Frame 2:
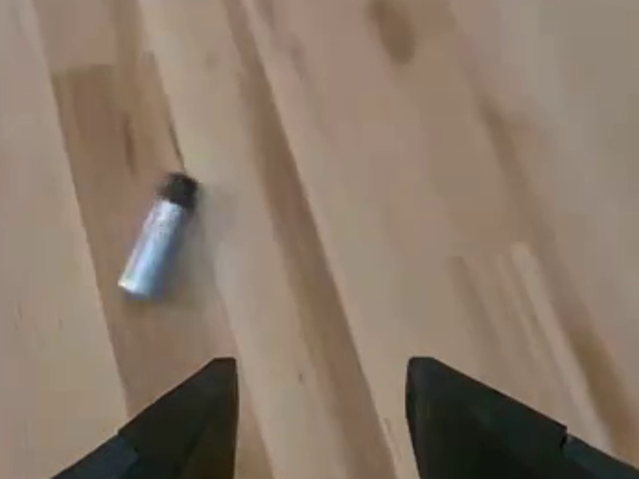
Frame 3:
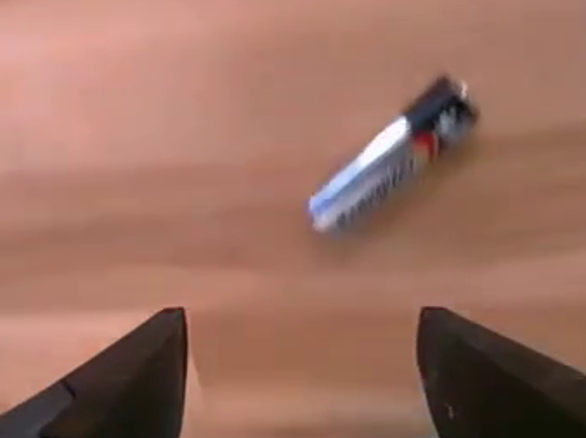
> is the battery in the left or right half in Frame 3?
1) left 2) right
2) right
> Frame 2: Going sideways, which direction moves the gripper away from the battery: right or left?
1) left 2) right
2) right
